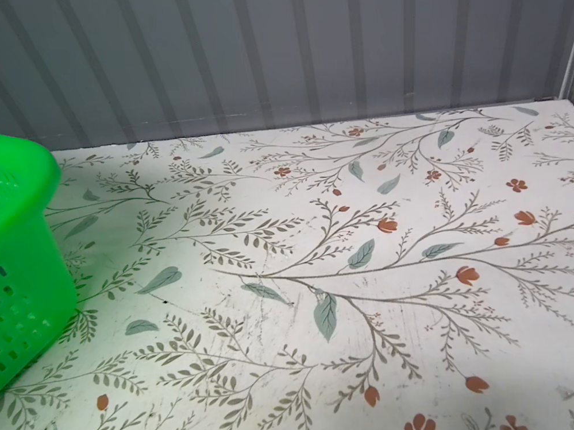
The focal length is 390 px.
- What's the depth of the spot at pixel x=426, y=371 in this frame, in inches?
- 7.9 inches
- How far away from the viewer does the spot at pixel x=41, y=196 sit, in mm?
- 236 millimeters
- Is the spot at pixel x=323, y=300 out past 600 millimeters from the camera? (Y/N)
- N
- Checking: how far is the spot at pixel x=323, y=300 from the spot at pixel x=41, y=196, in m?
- 0.164 meters
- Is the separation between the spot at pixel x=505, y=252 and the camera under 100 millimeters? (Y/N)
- N
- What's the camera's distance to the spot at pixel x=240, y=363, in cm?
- 23.8 centimeters
